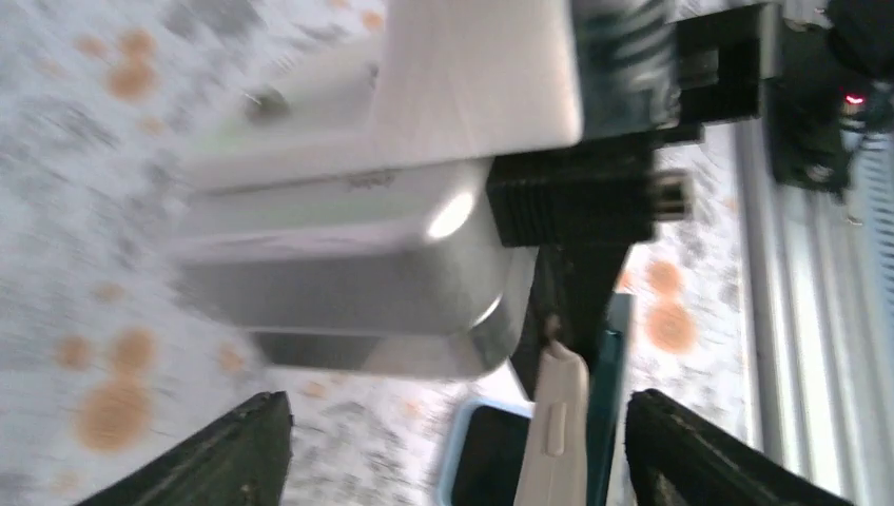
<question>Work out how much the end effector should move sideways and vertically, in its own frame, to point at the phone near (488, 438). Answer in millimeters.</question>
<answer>right by 23, then down by 170</answer>
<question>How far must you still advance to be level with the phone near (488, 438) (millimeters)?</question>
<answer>153</answer>
